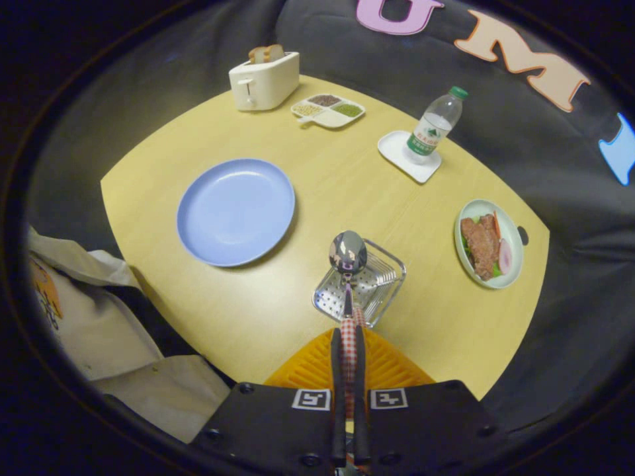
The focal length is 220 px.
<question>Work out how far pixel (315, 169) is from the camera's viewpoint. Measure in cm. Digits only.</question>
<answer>39.5</answer>
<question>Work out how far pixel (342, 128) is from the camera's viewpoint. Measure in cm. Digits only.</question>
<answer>44.1</answer>
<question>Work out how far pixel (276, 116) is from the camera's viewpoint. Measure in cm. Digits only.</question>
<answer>45.6</answer>
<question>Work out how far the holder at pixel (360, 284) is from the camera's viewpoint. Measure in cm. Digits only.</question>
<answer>30.2</answer>
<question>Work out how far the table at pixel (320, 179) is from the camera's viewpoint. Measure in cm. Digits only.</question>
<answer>38.7</answer>
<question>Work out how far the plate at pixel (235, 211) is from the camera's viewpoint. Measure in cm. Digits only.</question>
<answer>35.3</answer>
